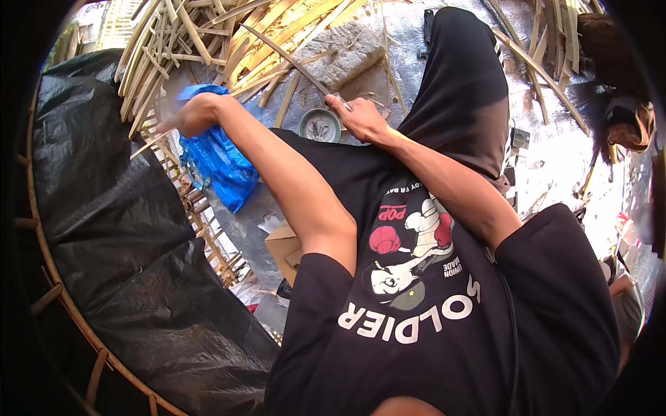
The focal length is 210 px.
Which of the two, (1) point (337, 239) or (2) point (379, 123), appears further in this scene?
(2) point (379, 123)

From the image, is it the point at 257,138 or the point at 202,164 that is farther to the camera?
the point at 202,164

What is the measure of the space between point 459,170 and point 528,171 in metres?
0.46

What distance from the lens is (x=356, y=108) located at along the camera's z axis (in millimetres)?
377

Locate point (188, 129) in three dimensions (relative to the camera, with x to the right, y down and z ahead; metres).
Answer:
(-0.243, -0.120, 0.260)

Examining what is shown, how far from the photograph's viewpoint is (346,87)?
0.55 meters

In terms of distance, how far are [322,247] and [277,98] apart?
0.56 metres

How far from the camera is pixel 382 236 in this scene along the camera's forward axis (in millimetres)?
328

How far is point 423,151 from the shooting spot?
0.32 m

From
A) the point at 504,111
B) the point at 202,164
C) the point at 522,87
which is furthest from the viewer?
the point at 202,164

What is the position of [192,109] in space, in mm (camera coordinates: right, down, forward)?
(-224, -144, 241)

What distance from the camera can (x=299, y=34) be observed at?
1.699ft

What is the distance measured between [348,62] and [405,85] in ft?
0.56

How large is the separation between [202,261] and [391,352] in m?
1.40

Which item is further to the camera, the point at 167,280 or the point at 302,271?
the point at 167,280

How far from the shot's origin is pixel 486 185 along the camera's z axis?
24.8cm

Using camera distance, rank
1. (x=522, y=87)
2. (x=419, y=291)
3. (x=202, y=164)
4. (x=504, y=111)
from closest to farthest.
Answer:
(x=419, y=291)
(x=504, y=111)
(x=522, y=87)
(x=202, y=164)

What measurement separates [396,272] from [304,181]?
173 millimetres

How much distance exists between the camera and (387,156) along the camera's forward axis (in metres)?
0.42

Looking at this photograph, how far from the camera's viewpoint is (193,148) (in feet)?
2.57

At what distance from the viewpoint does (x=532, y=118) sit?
1.323 feet

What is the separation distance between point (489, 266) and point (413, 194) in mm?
190

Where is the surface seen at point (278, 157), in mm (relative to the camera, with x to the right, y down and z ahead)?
(-84, -63, 274)
